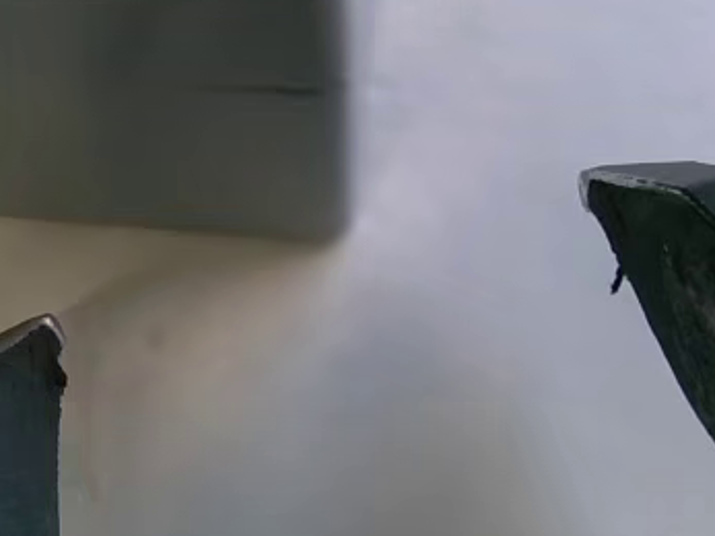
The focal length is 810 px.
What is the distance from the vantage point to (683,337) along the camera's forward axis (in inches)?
3.61

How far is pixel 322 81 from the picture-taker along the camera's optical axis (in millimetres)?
92

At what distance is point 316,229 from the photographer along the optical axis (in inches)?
4.91

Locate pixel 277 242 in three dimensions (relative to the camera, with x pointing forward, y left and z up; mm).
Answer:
(130, 13, 4)

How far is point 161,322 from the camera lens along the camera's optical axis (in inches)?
4.84

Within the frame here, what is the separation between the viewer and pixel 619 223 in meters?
0.104

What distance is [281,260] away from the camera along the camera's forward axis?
0.129 m

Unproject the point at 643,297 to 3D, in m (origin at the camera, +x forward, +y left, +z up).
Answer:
(0.102, -0.034, -0.003)

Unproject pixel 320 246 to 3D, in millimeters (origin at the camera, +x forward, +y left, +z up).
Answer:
(130, 6, 4)

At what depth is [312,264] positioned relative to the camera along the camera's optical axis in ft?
0.422

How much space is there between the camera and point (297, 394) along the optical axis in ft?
0.395

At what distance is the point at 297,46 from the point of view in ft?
0.281
